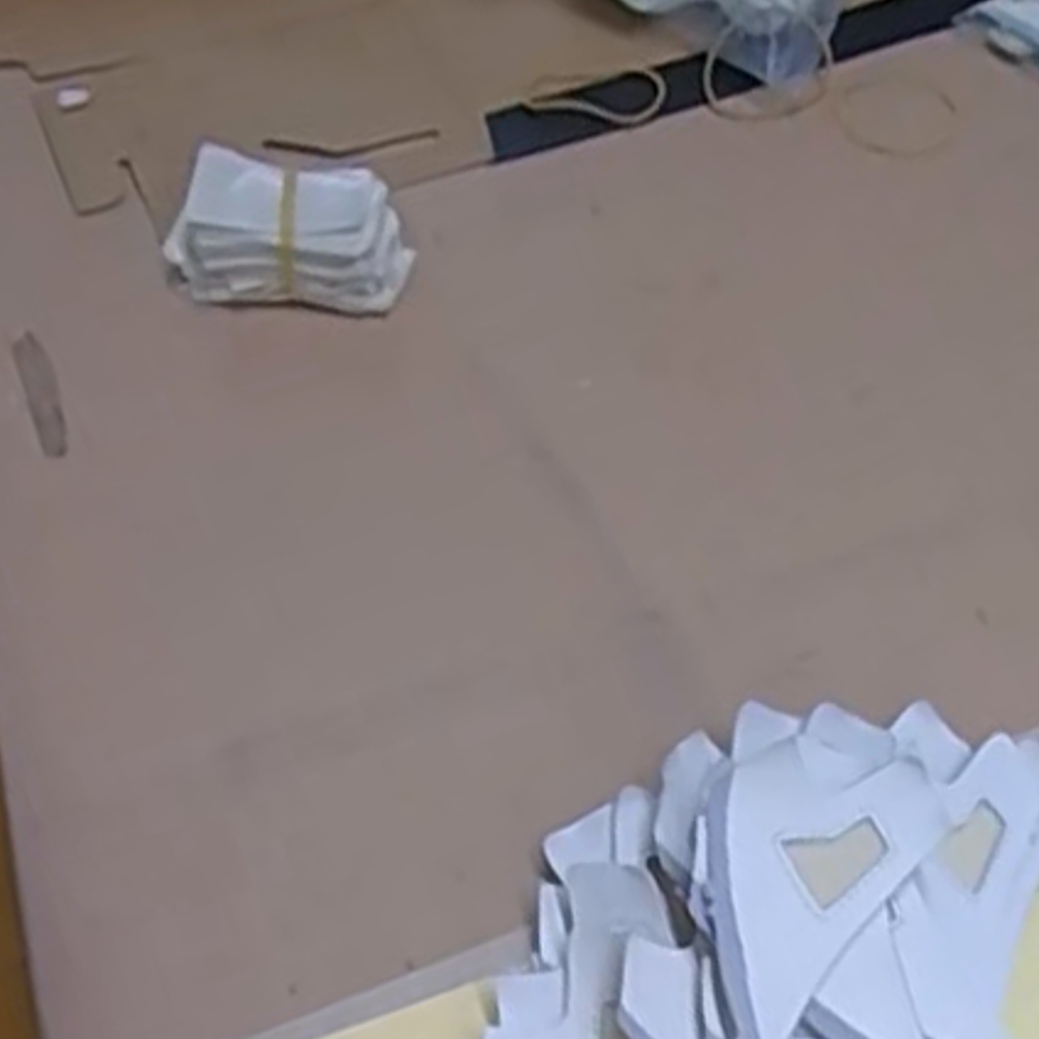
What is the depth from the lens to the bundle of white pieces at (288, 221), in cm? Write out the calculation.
Opposite edges: (174, 221), (414, 259)
True span across the line of sight ≈ 8.0 cm
Span in pixels = √((414 - 174)² + (259 - 221)²) = 243 px
Focal length ≈ 1500 px
Depth = focal length · true span / span in pixels = 1500 · 8.0 / 243 = 49.4 cm
